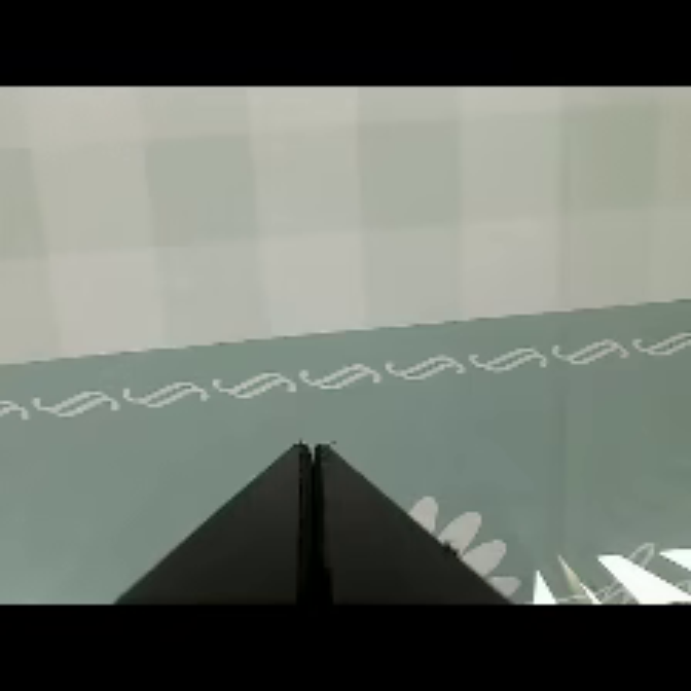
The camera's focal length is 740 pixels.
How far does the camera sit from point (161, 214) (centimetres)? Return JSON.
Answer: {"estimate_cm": 27.8}
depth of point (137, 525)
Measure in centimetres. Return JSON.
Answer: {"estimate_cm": 30.6}
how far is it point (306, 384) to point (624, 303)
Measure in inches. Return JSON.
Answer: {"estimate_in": 5.3}
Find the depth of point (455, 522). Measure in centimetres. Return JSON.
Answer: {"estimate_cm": 32.2}
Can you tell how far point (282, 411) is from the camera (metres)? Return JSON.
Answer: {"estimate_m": 0.302}
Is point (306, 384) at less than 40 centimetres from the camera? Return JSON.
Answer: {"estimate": true}
